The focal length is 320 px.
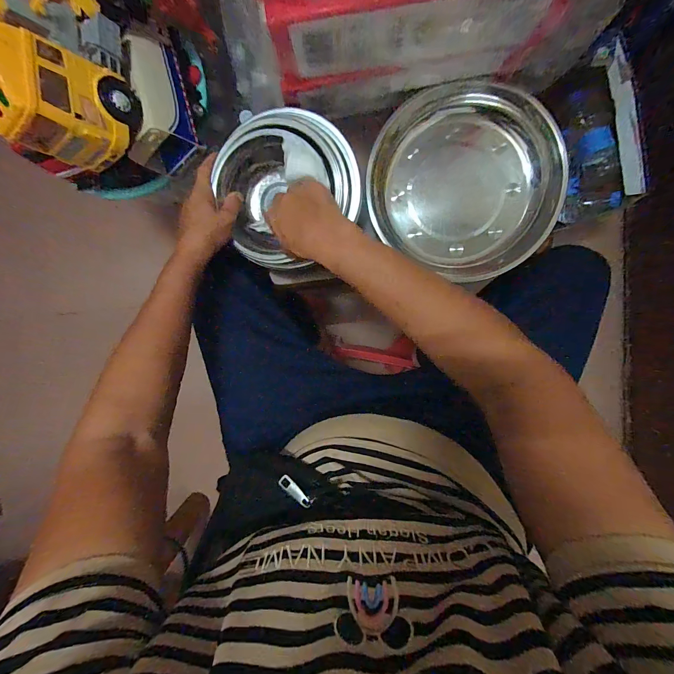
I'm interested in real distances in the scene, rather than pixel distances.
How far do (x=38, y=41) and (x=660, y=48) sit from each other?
0.947 meters

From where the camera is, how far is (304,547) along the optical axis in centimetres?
22.6

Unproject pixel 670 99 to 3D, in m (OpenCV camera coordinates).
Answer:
(0.599, -0.426, 0.578)

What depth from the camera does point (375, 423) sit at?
0.355 meters

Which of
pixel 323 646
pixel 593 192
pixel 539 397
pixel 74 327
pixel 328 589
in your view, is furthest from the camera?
pixel 74 327

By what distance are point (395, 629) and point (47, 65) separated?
25.02 inches

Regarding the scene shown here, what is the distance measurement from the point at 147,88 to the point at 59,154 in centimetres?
15.6

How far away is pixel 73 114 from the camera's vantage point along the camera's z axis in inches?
15.61

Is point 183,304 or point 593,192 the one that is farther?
point 593,192

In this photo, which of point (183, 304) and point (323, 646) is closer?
point (323, 646)

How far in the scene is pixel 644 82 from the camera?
1.971 ft

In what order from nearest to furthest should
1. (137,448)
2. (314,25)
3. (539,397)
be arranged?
(539,397) → (137,448) → (314,25)

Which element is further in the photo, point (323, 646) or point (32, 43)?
point (32, 43)

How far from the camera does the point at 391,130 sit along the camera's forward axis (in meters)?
0.440

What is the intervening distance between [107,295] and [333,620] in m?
1.020

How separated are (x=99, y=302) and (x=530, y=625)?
1.080m

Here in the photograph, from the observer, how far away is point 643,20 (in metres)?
0.567

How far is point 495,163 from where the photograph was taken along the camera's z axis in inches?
18.98

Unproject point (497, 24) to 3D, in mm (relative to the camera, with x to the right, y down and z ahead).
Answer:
(179, -348, 359)

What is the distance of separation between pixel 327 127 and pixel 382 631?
0.477 metres

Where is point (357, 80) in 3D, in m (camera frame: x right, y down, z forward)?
(0.026, -0.325, 0.408)

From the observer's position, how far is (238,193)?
42.7cm

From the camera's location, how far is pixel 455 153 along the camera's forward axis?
488mm
